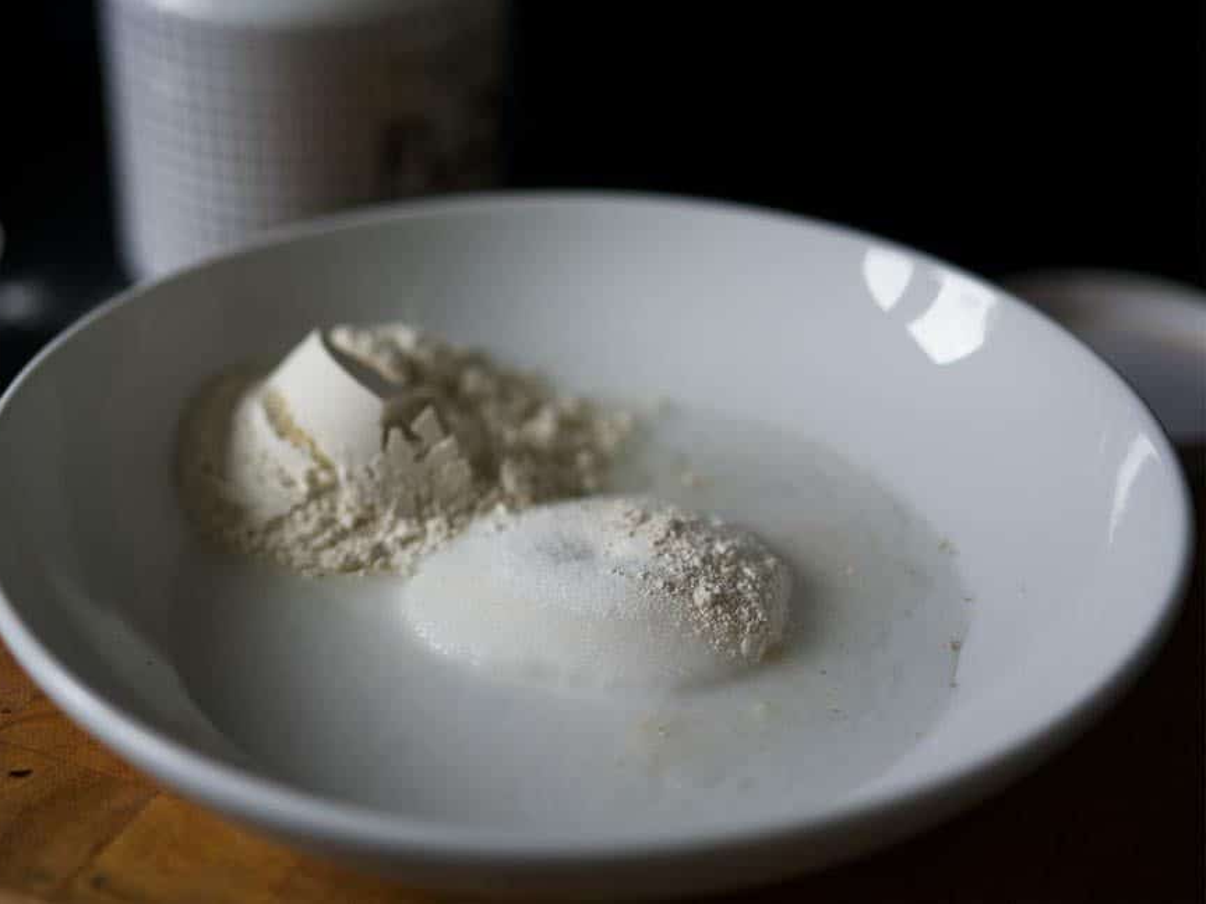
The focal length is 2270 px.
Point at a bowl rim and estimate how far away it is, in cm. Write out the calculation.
Location: (503, 841)
Opposite edges: (6, 636), (1171, 618)
Size in the image = √((1171 − 6)² + (636 − 618)²) = 1165 px
Actual size ≈ 21.8 cm
Distance from the camera = focal length × actual size / size in the image = 2270 × 21.8 / 1165 = 42.5 cm
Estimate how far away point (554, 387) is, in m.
0.603
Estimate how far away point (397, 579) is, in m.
0.532
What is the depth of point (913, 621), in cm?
51.4
